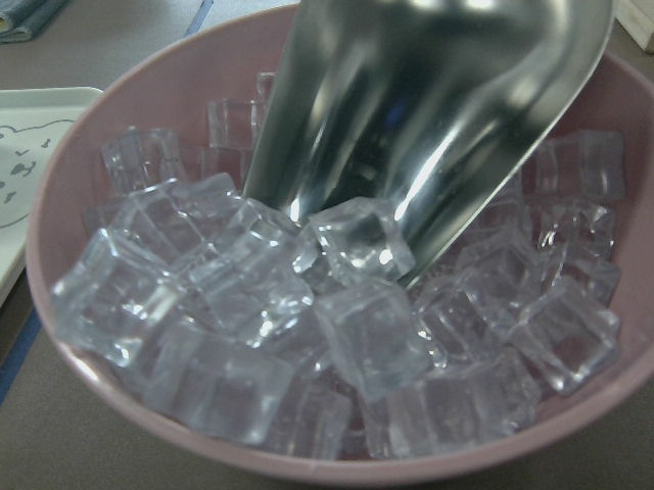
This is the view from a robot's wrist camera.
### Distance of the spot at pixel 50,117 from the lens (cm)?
34.3

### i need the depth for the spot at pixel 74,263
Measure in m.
0.144

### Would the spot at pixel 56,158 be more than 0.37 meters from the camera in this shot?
No

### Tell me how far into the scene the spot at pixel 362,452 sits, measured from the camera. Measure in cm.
10.3

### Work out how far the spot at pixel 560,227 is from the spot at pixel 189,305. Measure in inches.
5.0

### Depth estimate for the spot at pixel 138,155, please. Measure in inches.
7.0

